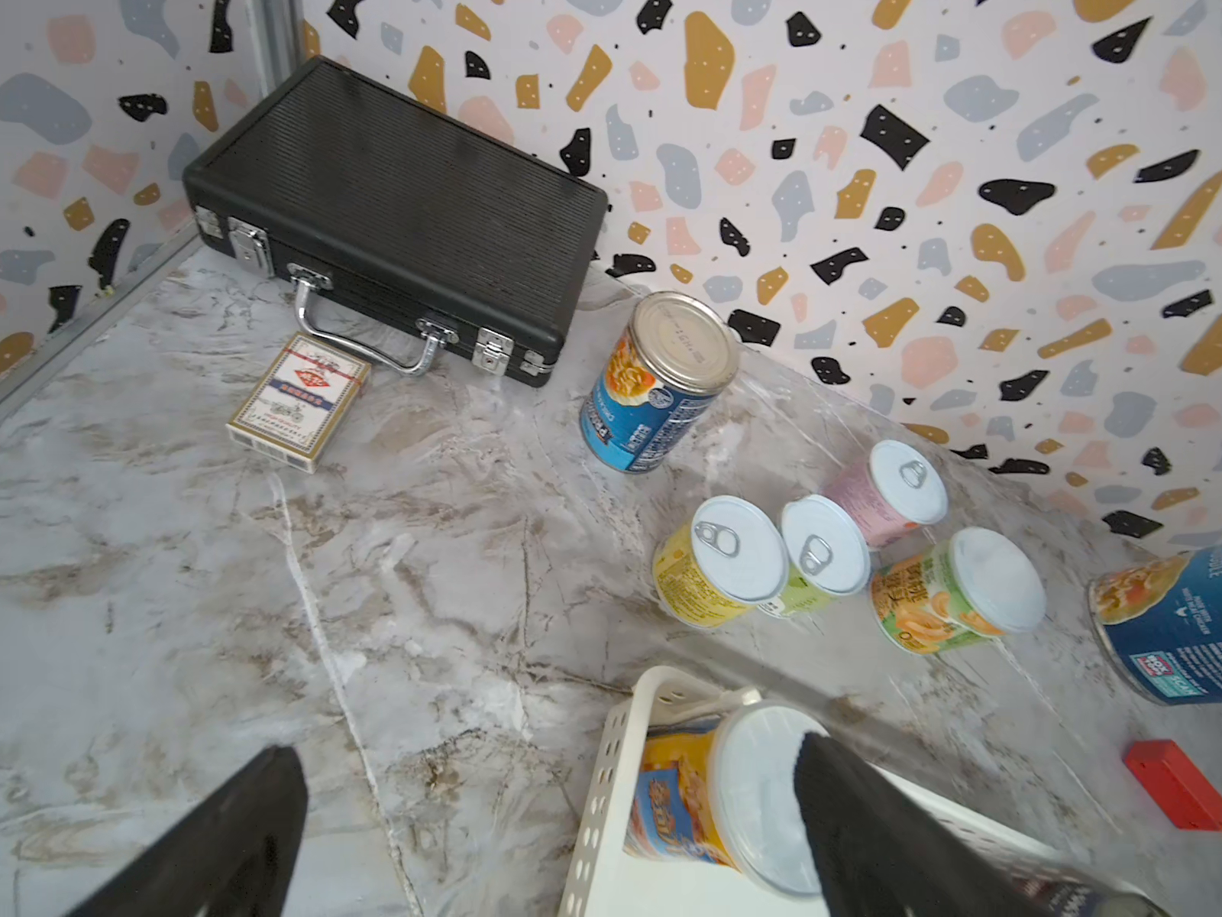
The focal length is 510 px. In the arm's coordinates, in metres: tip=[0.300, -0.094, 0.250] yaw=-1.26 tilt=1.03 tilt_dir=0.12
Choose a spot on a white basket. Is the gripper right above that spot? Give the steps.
White basket: at (648, 880)
Going straight down, the gripper lands at: (423, 790)
Offset right in the image ~ 0.134 m
Offset up in the image ~ -0.043 m
Image right, in the arm's axes = (cos(yaw), sin(yaw)) = (cos(-1.26), sin(-1.26)) = (0.306, -0.952)
Image up, in the arm's axes = (-sin(yaw), cos(yaw)) = (0.952, 0.306)
Move = offset right * image right + offset up * image up = 0.134 * (0.306, -0.952) + (-0.043) * (0.952, 0.306) = (0.000, -0.141) m
Target = tip + move = (0.300, -0.094) + (0.000, -0.141) = (0.300, -0.235) m
Distance to move = sqrt(0.000**2 + (-0.141)**2) = 0.141 m
Lined up (within 0.02 m)? 0.141 >= 0.02, so no
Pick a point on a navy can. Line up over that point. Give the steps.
Navy can: at (674, 358)
Going straight down, the gripper lands at: (423, 790)
Offset right in the image ~ 0.128 m
Offset up in the image ~ 0.239 m
Image right, in the arm's axes = (cos(yaw), sin(yaw)) = (cos(-1.26), sin(-1.26)) = (0.306, -0.952)
Image up, in the arm's axes = (-sin(yaw), cos(yaw)) = (0.952, 0.306)
Move = offset right * image right + offset up * image up = 0.128 * (0.306, -0.952) + 0.239 * (0.952, 0.306) = (0.267, -0.049) m
Target = tip + move = (0.300, -0.094) + (0.267, -0.049) = (0.567, -0.143) m
Distance to move = sqrt(0.267**2 + (-0.049)**2) = 0.271 m
Lined up to begin with (within 0.02 m)? 0.271 >= 0.02, so no
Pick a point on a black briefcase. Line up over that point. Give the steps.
Black briefcase: at (353, 196)
Going straight down, the gripper lands at: (423, 790)
Offset right in the image ~ -0.105 m
Offset up in the image ~ 0.375 m
Image right, in the arm's axes = (cos(yaw), sin(yaw)) = (cos(-1.26), sin(-1.26)) = (0.306, -0.952)
Image up, in the arm's axes = (-sin(yaw), cos(yaw)) = (0.952, 0.306)
Move = offset right * image right + offset up * image up = -0.105 * (0.306, -0.952) + 0.375 * (0.952, 0.306) = (0.325, 0.215) m
Target = tip + move = (0.300, -0.094) + (0.325, 0.215) = (0.625, 0.121) m
Distance to move = sqrt(0.325**2 + 0.215**2) = 0.390 m
Lined up to begin with (within 0.02 m)? 0.390 >= 0.02, so no
